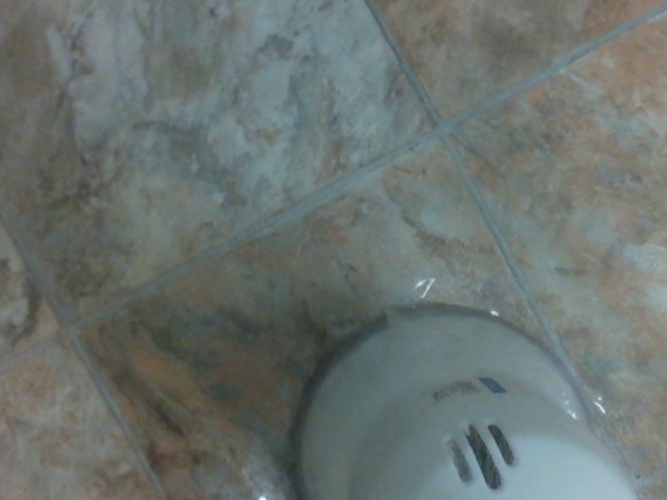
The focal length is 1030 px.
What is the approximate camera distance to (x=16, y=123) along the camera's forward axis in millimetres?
480

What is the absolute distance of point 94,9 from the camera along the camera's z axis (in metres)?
0.478

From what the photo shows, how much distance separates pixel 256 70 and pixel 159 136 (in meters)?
0.054

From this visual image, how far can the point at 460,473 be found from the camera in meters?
0.332

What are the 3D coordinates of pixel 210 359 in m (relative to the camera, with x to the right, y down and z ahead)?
(-0.057, 0.051, 0.489)

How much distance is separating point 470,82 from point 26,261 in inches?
8.73

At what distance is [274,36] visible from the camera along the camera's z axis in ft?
1.581

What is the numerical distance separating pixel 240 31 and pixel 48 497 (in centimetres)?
23.2

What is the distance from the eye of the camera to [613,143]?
0.488 meters

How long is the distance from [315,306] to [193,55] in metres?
0.131

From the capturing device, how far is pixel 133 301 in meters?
0.487

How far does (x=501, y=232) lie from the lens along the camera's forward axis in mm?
491

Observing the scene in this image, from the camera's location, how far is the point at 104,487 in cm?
49.2

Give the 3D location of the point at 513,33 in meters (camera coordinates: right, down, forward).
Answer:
(0.085, -0.103, 0.484)

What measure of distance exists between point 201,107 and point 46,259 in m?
0.099

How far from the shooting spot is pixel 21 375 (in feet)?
1.598

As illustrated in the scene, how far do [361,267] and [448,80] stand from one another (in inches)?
3.87

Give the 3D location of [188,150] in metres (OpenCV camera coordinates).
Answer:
(-0.067, -0.046, 0.484)
